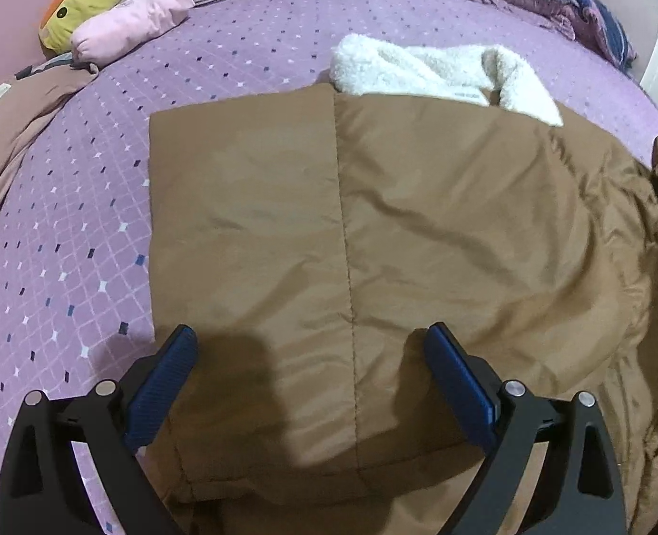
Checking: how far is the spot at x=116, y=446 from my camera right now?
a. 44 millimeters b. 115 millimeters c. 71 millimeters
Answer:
a
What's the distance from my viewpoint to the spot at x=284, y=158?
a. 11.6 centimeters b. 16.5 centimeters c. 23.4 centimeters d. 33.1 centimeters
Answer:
b
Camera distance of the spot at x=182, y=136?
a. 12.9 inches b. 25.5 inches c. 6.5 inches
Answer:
c
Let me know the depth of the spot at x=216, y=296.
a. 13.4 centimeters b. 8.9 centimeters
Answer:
a
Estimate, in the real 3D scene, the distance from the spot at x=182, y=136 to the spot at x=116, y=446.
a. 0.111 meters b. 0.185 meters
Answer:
b
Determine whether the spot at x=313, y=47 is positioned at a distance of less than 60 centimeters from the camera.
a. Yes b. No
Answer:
a
